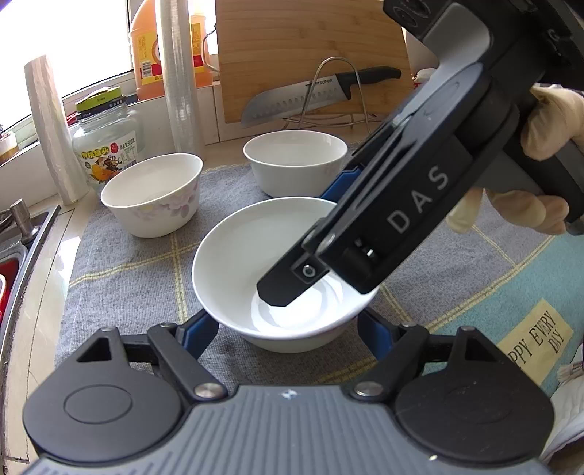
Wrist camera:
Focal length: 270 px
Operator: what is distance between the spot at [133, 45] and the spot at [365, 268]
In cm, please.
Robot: roughly 50.3 cm
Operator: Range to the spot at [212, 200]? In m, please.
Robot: roughly 0.301 m
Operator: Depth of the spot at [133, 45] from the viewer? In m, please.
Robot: roughly 0.307 m
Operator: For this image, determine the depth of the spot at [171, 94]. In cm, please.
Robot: roughly 31.6 cm
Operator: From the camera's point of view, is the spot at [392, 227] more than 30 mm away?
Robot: yes
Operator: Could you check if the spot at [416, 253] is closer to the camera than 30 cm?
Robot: yes
